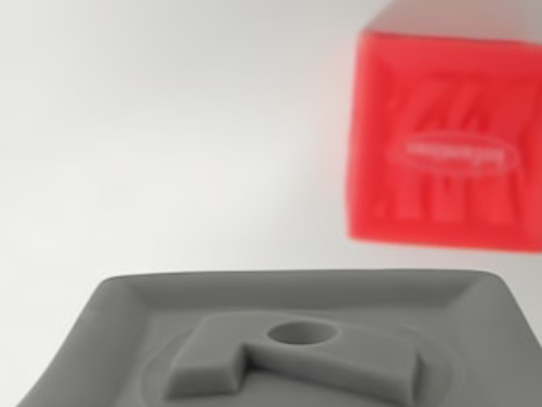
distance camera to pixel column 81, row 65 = 27.3 cm
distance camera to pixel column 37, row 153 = 28.0 cm
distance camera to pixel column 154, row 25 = 26.8 cm
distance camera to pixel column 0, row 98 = 27.7 cm
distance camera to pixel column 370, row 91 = 21.8 cm
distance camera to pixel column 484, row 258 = 27.7 cm
